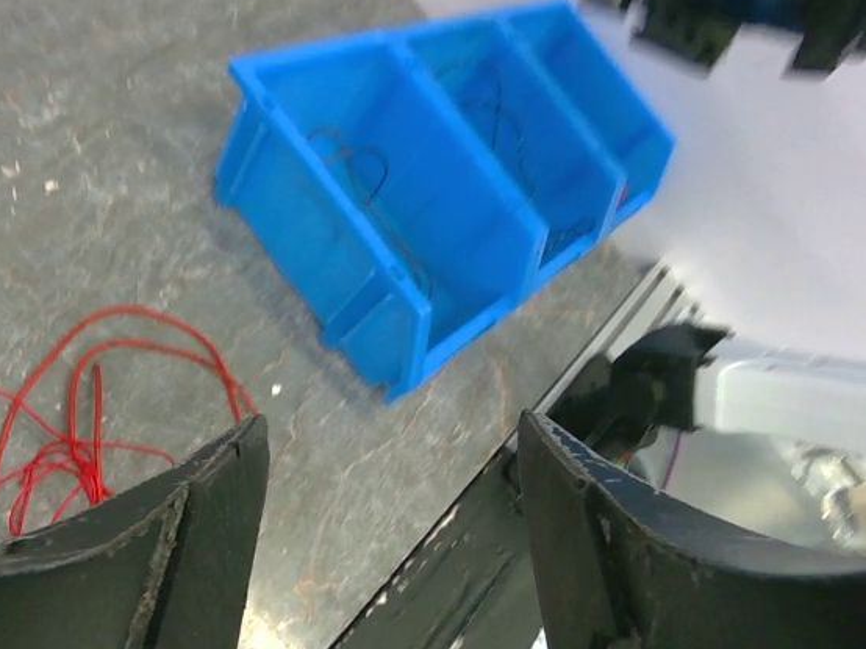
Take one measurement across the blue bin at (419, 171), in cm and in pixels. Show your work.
Physical span ≈ 23.9 cm
Opposite edges: (344, 39), (535, 289)
Span in the image = √((535 − 344)² + (289 − 39)²) = 315 px
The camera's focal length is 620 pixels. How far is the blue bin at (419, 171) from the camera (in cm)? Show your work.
Distance from the camera = focal length × physical span ÷ span in the image = 620 × 23.9 ÷ 315 = 47.0 cm
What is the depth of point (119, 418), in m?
0.372
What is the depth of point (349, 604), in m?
0.399
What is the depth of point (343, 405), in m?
0.454
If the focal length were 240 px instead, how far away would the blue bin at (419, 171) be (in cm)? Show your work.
Distance from the camera = focal length × physical span ÷ span in the image = 240 × 23.9 ÷ 315 = 18.2 cm
